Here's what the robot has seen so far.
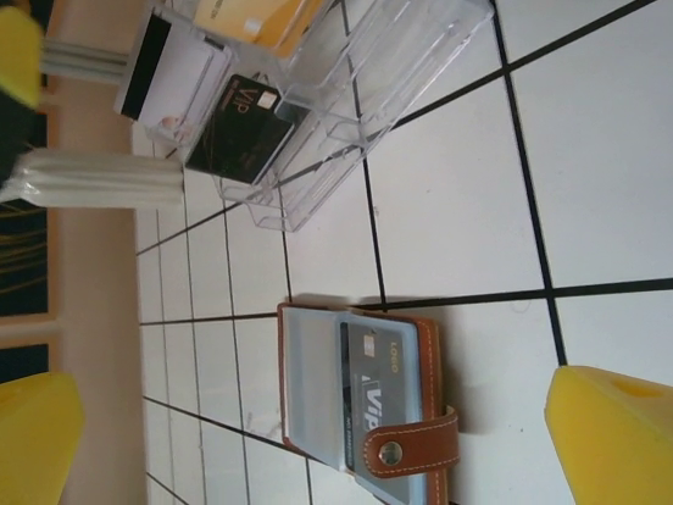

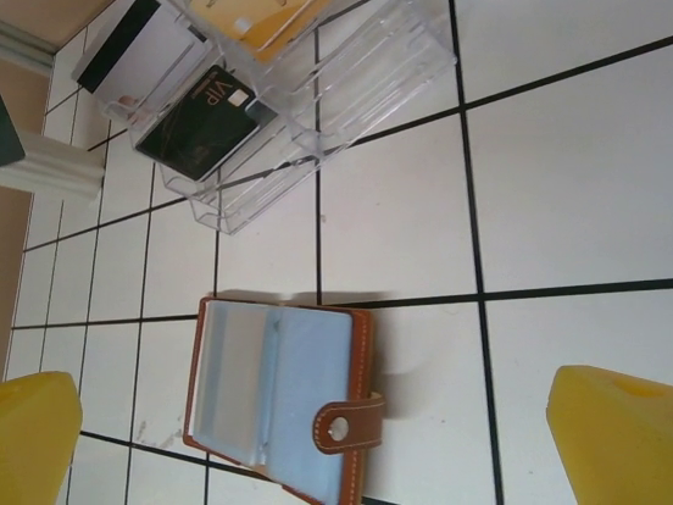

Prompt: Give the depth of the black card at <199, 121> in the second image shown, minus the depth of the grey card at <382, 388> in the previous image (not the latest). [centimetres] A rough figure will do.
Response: 6 centimeters

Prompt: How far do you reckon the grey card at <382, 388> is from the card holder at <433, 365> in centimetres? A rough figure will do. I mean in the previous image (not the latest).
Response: 4 centimeters

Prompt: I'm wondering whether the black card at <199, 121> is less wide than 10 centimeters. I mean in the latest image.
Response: Yes

